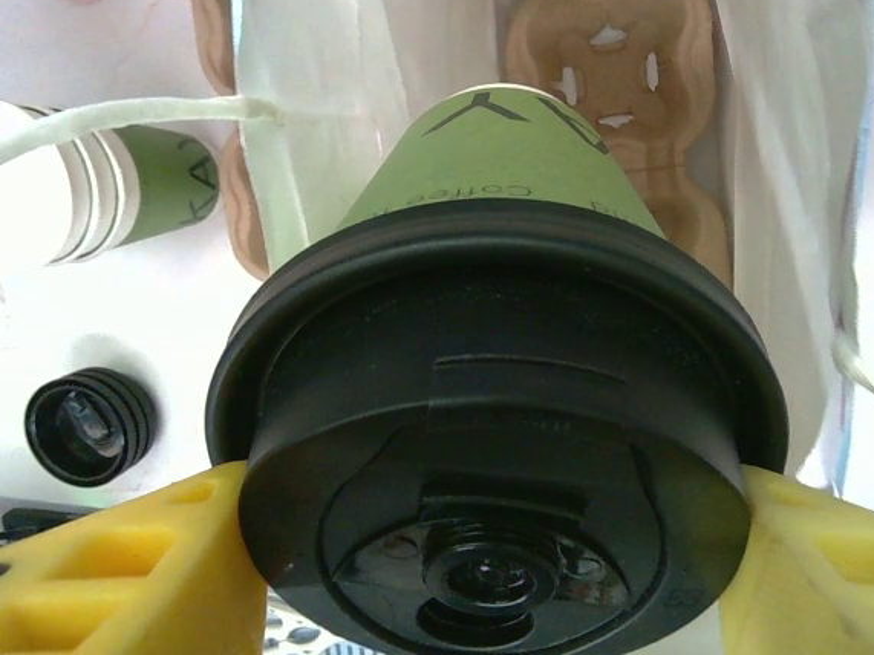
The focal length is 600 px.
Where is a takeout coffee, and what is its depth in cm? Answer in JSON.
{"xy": [490, 381], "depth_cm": 6.3}
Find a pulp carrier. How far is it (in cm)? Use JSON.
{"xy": [613, 58], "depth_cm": 35.1}
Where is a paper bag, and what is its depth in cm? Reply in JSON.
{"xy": [323, 45], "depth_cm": 15.8}
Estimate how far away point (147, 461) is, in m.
0.51
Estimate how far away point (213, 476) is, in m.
0.09
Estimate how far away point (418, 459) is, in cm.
6.6
